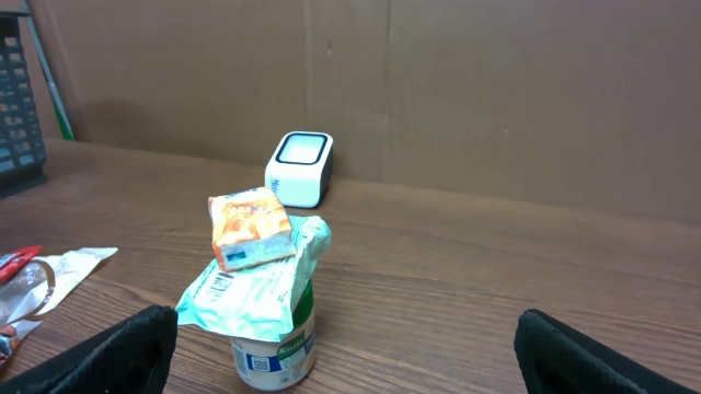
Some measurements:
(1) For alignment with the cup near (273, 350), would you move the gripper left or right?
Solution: left
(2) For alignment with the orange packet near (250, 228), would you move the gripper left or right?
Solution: left
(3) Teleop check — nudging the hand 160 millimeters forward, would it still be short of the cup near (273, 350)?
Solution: no
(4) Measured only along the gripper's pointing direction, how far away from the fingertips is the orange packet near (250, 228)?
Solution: about 14.1 centimeters
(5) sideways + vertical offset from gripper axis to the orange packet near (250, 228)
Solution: left: 6.8 centimeters, down: 5.1 centimeters
